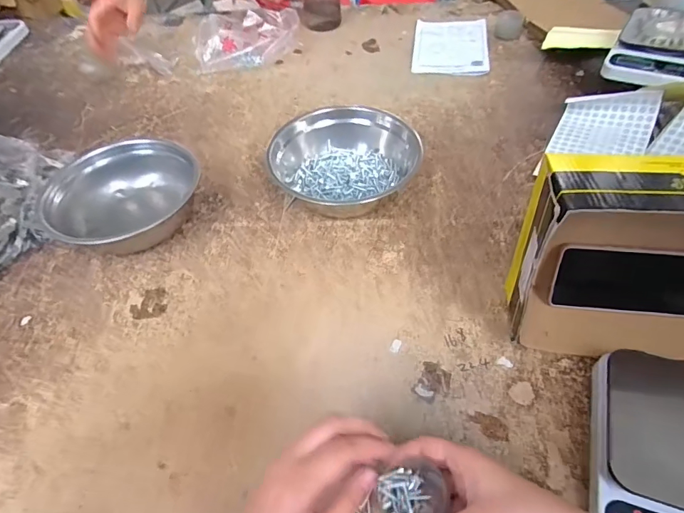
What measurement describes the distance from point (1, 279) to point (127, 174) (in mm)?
211

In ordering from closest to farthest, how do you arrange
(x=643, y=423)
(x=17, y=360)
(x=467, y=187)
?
(x=643, y=423), (x=17, y=360), (x=467, y=187)

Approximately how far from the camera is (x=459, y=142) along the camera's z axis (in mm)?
714

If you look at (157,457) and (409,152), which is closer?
(157,457)

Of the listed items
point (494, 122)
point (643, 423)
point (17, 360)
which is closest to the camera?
point (643, 423)

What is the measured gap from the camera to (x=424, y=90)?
820mm

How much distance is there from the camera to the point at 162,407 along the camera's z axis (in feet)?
1.486

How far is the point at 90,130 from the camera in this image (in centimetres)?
80.5

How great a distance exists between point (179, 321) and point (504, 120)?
0.612 metres

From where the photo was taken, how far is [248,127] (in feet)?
2.544

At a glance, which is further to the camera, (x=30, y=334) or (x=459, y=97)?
(x=459, y=97)

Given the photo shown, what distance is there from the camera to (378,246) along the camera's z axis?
0.579 meters

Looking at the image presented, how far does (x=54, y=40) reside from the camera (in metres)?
1.067

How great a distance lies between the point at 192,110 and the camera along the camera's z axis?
0.823 meters

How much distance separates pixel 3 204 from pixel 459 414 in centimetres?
63.6

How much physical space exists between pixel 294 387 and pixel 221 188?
0.353 m

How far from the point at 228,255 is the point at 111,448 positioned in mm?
258

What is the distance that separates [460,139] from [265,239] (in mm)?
370

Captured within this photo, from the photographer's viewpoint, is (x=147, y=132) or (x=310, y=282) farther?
(x=147, y=132)

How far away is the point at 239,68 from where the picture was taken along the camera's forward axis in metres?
0.909

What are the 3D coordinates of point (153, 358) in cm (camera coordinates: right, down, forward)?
(-21.1, 11.6, 49.1)

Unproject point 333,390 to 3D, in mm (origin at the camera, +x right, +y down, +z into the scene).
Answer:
(-8, 142, 452)

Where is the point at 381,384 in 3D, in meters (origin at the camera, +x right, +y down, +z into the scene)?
(0.042, 0.136, 0.450)
